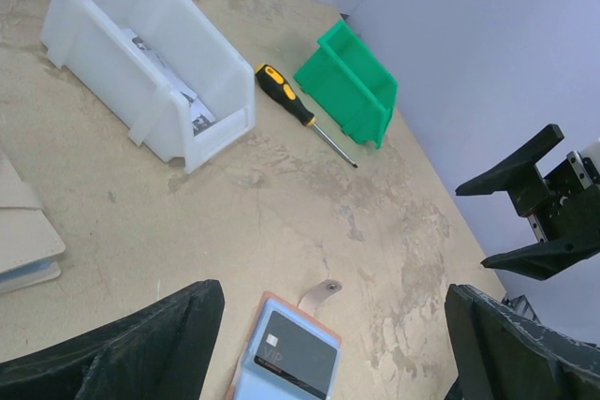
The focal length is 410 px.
to avoid bumping into the dark grey card, should the gripper go left or right? -> right
Would the gripper be moving away from the white bin at (90, 48) if it shifted to the right? Return a boolean. -> true
Which direction in the image, down or up, should the dark grey card be moved toward the white bin at (90, 48)? -> up
Does a forward move of 1 inch leave the gripper's fingertips short of the dark grey card? Return a boolean. -> true
